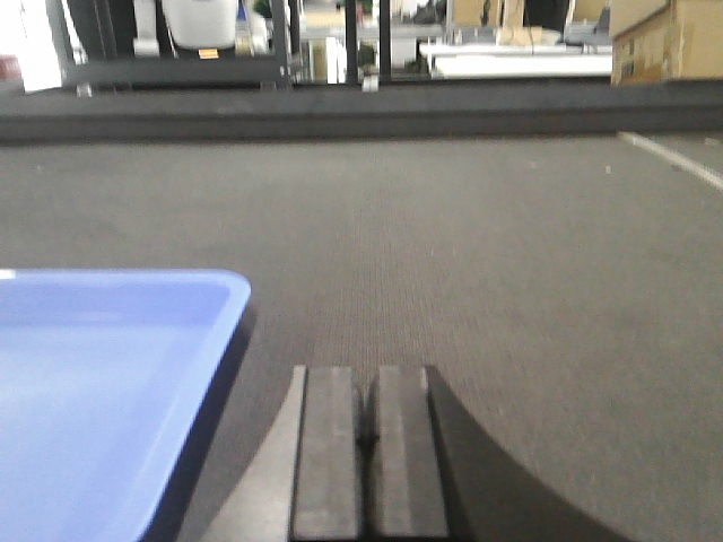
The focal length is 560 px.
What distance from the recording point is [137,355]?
1.235ft

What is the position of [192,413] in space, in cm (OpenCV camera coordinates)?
(-8.6, 8.3, 28.6)

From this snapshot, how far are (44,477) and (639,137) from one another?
1000 mm

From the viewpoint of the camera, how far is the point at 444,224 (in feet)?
1.997

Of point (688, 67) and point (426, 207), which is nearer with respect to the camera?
point (426, 207)

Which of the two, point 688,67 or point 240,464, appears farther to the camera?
point 688,67

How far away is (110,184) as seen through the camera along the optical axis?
2.531 ft

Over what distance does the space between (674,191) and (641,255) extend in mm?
226

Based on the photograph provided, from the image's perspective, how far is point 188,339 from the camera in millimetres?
404

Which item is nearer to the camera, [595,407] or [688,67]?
[595,407]

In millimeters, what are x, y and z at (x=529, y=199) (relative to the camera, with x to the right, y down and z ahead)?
(201, -62, 673)

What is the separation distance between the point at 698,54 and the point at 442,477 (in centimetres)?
120.8

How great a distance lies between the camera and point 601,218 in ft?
1.995

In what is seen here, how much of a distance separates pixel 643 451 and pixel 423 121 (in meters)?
0.857

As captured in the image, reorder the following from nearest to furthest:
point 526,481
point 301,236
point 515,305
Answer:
point 526,481
point 515,305
point 301,236

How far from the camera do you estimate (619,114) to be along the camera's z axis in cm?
106.2

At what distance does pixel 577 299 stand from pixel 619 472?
185mm

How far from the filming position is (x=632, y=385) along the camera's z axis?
0.341 meters

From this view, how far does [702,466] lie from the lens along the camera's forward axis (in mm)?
280

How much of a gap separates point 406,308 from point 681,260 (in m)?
0.264

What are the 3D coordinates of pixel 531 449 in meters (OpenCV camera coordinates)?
(0.088, 0.104, 0.293)

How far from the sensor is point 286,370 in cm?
35.8

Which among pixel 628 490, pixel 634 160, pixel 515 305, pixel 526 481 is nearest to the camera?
pixel 526 481
